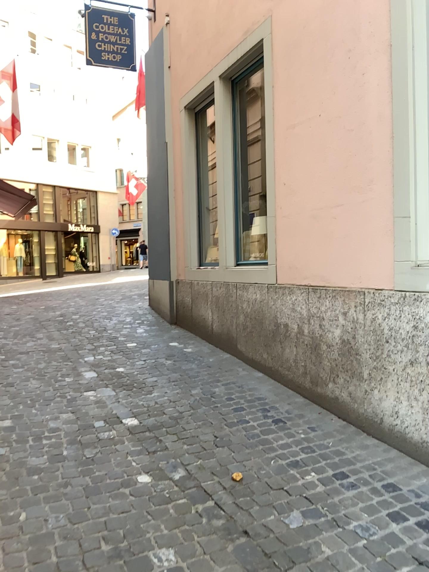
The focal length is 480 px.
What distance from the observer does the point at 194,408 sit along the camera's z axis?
357 cm

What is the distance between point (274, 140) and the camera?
4.14 metres

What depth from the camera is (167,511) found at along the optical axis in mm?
2305

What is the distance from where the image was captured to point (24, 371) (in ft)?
14.1

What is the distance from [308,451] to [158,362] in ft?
7.16

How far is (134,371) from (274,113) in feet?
8.61

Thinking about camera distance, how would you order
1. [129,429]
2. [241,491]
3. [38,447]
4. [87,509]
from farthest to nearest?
[129,429] > [38,447] > [241,491] > [87,509]

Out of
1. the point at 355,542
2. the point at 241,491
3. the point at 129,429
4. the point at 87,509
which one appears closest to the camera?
the point at 355,542

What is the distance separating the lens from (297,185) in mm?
3871

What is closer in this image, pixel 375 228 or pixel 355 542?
pixel 355 542

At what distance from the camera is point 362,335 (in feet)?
10.5

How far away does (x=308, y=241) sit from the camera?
3.77 metres

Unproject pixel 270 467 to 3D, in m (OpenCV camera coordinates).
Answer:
(0.32, 1.05, 2.74)

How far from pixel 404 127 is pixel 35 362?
12.3ft

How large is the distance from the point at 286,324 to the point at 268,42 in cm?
245

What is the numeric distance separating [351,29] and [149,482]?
3098 mm

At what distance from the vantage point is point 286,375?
4.06 metres

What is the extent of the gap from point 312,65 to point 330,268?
5.02 ft

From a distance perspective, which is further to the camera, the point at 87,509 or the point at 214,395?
the point at 214,395

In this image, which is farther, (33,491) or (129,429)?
(129,429)

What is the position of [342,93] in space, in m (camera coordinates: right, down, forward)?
(0.87, -1.31, 3.29)

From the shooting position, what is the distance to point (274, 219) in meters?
4.19

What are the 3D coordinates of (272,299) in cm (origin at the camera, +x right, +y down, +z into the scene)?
(51, 13, 425)
